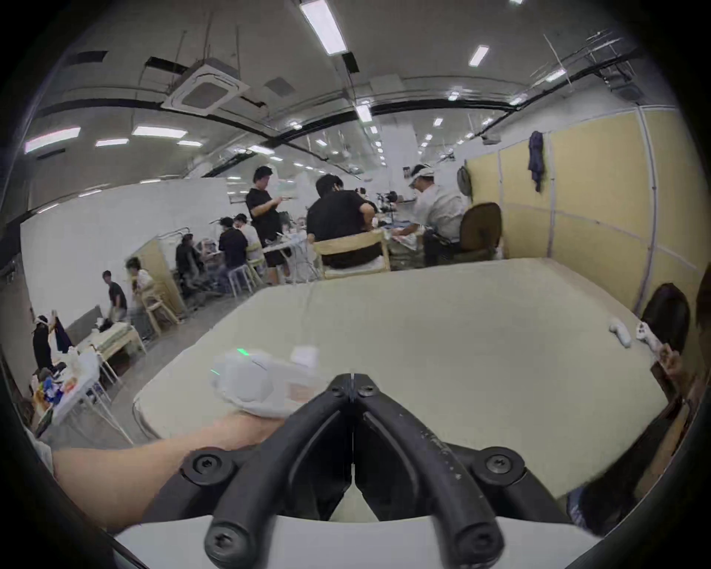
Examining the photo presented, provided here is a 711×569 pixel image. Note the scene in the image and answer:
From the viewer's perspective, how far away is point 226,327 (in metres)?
0.963

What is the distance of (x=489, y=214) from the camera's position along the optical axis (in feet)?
4.266

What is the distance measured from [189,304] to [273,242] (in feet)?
8.572

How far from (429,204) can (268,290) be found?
145.0 centimetres

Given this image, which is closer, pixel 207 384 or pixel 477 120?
pixel 207 384

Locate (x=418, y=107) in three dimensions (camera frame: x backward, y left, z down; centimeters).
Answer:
(-440.2, -178.1, -506.3)

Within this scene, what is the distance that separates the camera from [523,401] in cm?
32.1

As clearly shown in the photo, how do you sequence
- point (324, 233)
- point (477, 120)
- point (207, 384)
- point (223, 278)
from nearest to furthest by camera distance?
point (207, 384), point (324, 233), point (223, 278), point (477, 120)

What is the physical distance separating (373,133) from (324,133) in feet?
6.233

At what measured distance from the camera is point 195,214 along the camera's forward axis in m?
4.370

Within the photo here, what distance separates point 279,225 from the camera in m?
2.311

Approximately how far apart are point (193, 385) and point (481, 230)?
1917 millimetres

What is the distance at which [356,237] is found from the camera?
4.420 feet

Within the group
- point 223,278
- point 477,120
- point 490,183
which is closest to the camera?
point 490,183

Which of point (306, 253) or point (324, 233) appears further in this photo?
point (306, 253)

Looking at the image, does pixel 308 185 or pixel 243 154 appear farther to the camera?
pixel 308 185

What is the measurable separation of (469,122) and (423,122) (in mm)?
1765

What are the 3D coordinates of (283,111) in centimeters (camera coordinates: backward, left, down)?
(-515.8, 242.3, -579.2)

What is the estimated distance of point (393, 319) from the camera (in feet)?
2.515

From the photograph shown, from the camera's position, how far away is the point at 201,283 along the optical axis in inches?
119.29

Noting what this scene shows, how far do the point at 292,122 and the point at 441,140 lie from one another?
5.194m

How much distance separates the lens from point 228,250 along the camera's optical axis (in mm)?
2770

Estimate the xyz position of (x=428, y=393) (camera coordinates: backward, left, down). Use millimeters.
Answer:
(-438, -172, 256)
